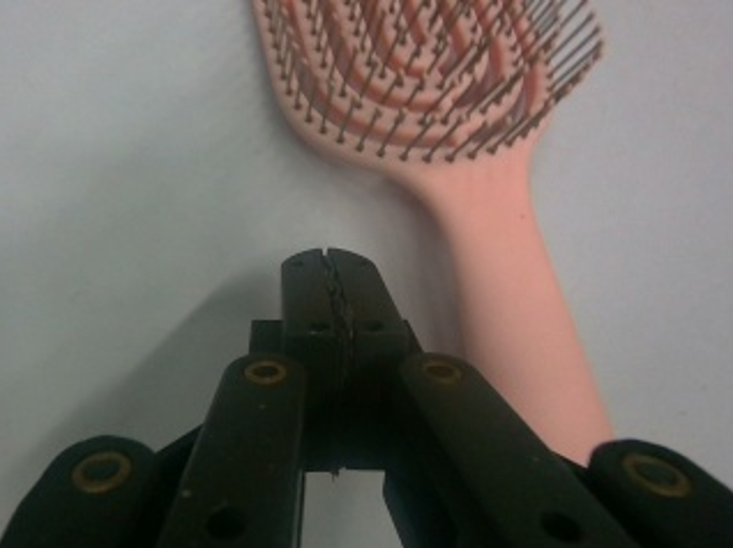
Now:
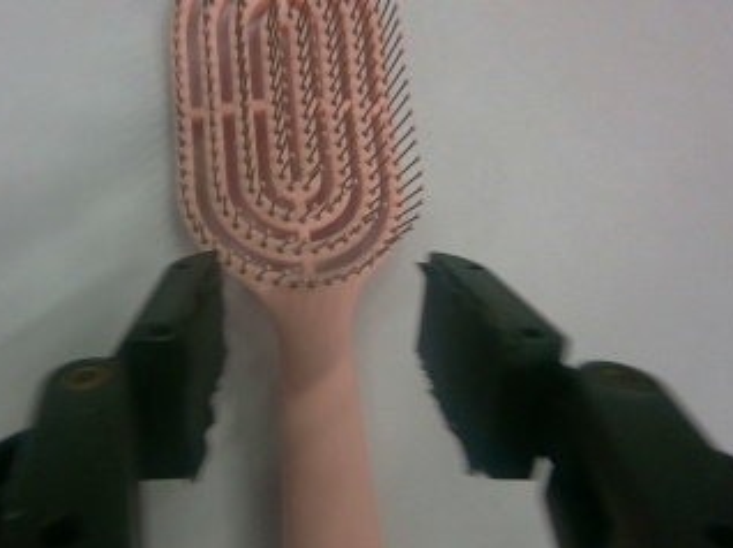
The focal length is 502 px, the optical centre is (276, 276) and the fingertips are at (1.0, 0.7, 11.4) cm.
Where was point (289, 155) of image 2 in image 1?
[407, 21]
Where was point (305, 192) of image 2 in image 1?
[435, 56]
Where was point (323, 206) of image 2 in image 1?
[462, 67]
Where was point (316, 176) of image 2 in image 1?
[445, 37]
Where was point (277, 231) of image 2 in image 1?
[413, 104]
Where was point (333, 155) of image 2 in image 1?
[458, 14]
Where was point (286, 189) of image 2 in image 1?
[412, 57]
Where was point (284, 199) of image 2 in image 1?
[411, 68]
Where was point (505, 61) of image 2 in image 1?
out of view
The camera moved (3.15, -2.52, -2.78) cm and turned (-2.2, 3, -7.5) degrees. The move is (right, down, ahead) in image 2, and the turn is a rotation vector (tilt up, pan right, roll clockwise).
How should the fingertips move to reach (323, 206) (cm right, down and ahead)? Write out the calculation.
In image 1: (462, 67)
Lens distortion: small
Corrected for the turn = (462, 67) rotated by (2.2, -3, 7.5) degrees = (462, 73)
Parallax in x = 462 − 323 = 139 px
Pixels from centre = 462 − 276 = 186 px
Depth = (focal length × move right − pixels from centre × move ahead) / parallax = (502 × 3.15 − 186 × (-2.78)) / 139 = (1581.3 − (-517.08)) / 139 = 2098.38 / 139 = 15.1 cm
Right of the camera = (x − centre x) × depth / focal length = (323 − 276) × 15.1 / 502 = 1.4 cm
Down from the camera = (y − centre y) × depth / focal length = (206 − 276) × 15.1 / 502 = -2.1 cm
From the fingertips = (right, down, depth) − fingertips = (1.4, -2.1, 15.1) − (1.0, 0.7, 11.4) = (0.4, -2.8, 3.7) cm
Is that point where the fingertips would close? no
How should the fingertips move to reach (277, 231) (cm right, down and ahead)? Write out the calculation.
In image 1: (413, 104)
Lens distortion: small
Corrected for the turn = (413, 104) rotated by (2.2, -3, 7.5) degrees = (409, 103)
Parallax in x = 409 − 277 = 132 px
Pixels from centre = 409 − 276 = 133 px
Depth = (focal length × move right − pixels from centre × move ahead) / parallax = (502 × 3.15 − 133 × (-2.78)) / 132 = (1581.3 − (-369.74)) / 132 = 1951.04 / 132 = 14.8 cm
Right of the camera = (x − centre x) × depth / focal length = (277 − 276) × 14.8 / 502 = 0.0 cm
Down from the camera = (y − centre y) × depth / focal length = (231 − 276) × 14.8 / 502 = -1.3 cm
From the fingertips = (right, down, depth) − fingertips = (0.0, -1.3, 14.8) − (1.0, 0.7, 11.4) = (-1.0, -2.0, 3.4) cm
Is that point where the fingertips would close? no
